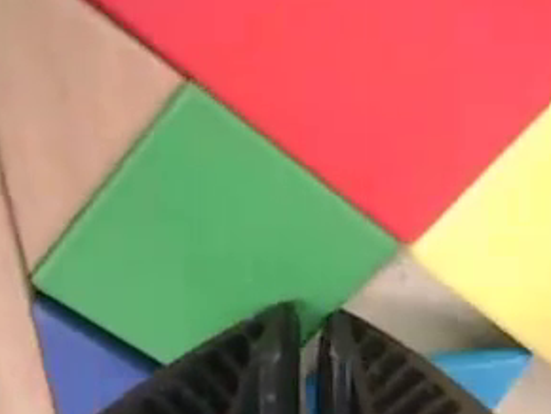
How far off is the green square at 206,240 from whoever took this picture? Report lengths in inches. 5 inches.
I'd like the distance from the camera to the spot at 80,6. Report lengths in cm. 11 centimeters.
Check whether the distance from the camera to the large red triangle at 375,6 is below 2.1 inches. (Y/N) N.
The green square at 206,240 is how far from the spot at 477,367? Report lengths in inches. 2 inches.
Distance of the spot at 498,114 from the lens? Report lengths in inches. 5 inches.
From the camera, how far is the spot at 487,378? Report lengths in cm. 13 centimeters.
